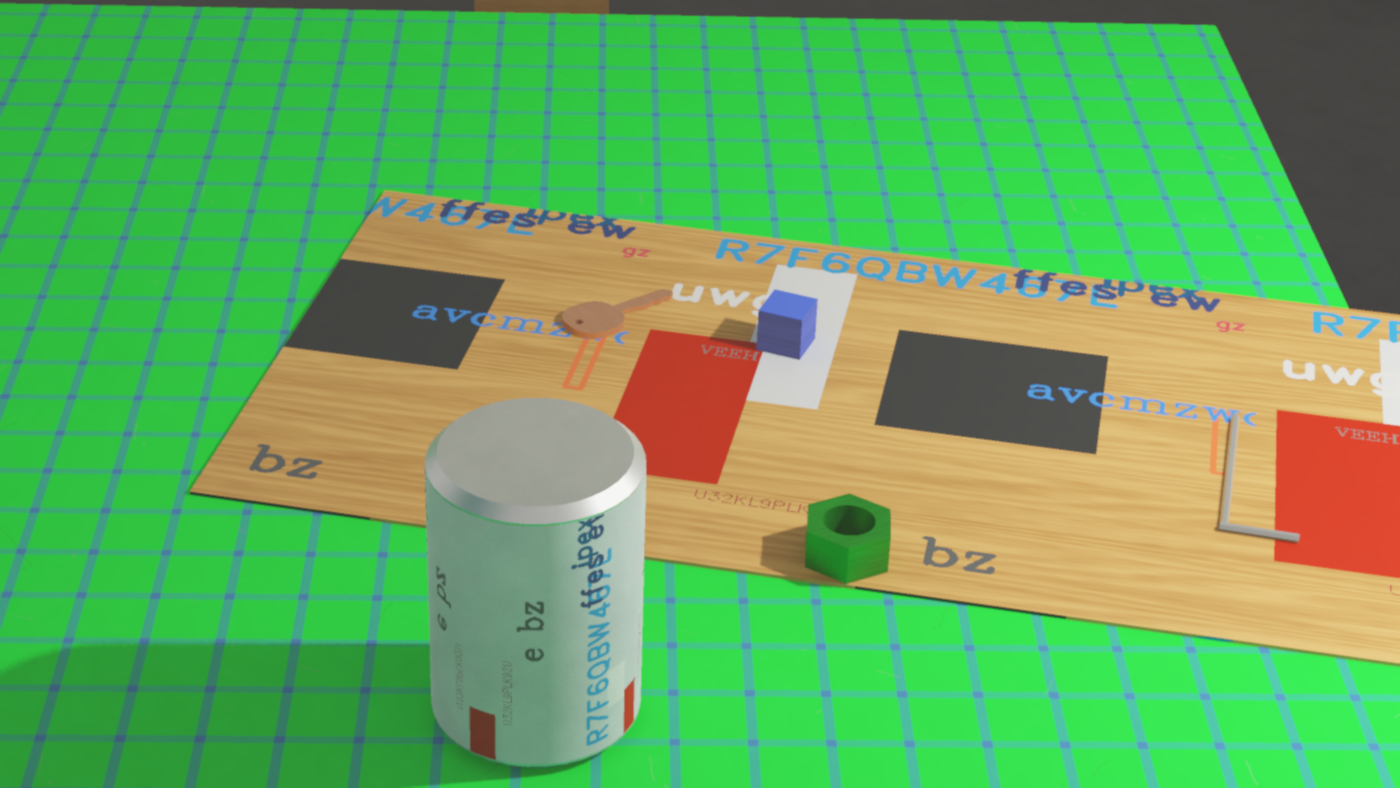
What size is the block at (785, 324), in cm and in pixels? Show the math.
True size: about 2.8 cm
Opposite edges: (779, 354), (793, 293)
Size in the image = sqrt((793 - 779)^2 + (354 - 293)^2) = 63 px
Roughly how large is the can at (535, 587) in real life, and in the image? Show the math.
True size: about 12.7 cm
Opposite edges: (535, 398), (535, 767)
Size in the image = 767 - 398 = 369 px
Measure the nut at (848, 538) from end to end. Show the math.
True size: about 3.2 cm
Opposite edges: (806, 536), (890, 540)
Size in the image = sqrt((890 - 806)^2 + (540 - 536)^2) = 84 px
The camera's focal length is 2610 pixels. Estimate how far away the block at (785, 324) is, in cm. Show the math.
Depth = focal length * true size / size in the image = 2610 * 2.8 / 63 = 116.0 cm
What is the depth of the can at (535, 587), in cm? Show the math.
Depth = focal length * true size / size in the image = 2610 * 12.7 / 369 = 89.8 cm
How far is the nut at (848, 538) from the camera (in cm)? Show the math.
Depth = focal length * true size / size in the image = 2610 * 3.2 / 84 = 99.4 cm
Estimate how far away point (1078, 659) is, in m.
0.963
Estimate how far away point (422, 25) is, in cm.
141.9
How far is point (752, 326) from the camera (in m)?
1.156
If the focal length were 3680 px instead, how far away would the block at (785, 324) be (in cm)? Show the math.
Depth = focal length * true size / size in the image = 3680 * 2.8 / 63 = 163.6 cm
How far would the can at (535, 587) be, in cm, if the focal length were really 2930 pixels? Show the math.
Depth = focal length * true size / size in the image = 2930 * 12.7 / 369 = 100.8 cm
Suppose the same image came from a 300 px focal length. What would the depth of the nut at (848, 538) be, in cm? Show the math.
Depth = focal length * true size / size in the image = 300 * 3.2 / 84 = 11.4 cm
